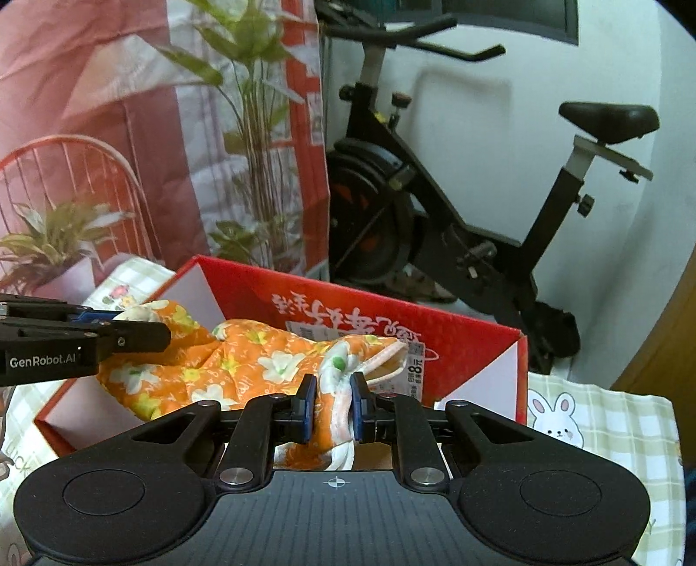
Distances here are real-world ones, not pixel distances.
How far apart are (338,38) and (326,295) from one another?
0.616 metres

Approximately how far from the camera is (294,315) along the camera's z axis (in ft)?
0.963

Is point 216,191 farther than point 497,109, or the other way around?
point 497,109

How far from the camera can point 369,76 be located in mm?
721

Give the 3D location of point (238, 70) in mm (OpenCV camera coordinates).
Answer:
(-202, -497, 539)

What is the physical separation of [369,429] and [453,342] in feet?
0.549

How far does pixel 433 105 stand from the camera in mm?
898

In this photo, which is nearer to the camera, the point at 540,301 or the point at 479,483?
the point at 479,483

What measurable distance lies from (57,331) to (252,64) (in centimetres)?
70.3

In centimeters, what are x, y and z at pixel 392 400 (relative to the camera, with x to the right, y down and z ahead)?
(1.8, 3.0, 9.6)

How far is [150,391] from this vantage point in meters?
0.169

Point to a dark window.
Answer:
[501,18]

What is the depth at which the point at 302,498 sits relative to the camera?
0.169 ft

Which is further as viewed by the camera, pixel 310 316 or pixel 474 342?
pixel 310 316

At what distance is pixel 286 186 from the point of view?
792 mm

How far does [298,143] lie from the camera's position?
75.5cm

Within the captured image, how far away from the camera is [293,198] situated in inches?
32.44

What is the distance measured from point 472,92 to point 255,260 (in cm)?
84.0
